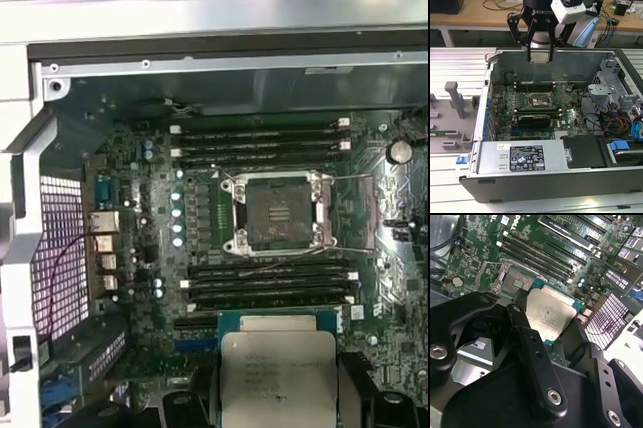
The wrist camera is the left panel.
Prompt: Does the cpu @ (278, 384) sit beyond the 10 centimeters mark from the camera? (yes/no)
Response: yes

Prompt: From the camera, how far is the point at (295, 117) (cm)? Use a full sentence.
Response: The point at (295, 117) lies at roughly 36.4 centimeters from the camera.

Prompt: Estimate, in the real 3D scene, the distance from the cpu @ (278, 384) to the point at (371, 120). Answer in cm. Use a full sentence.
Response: The point at (371, 120) lies at a distance from the cpu @ (278, 384) of about 28.8 centimeters.

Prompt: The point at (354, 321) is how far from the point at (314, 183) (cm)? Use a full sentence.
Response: distance from the point at (314, 183) to the point at (354, 321) is roughly 13.4 centimeters

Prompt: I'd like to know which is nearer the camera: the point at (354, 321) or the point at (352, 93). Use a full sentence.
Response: In the depth comparison of the point at (354, 321) and the point at (352, 93), the closer one is the point at (352, 93).

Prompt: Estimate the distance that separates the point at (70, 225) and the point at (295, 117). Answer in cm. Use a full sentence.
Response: The actual distance between the point at (70, 225) and the point at (295, 117) is close to 21.2 centimeters.

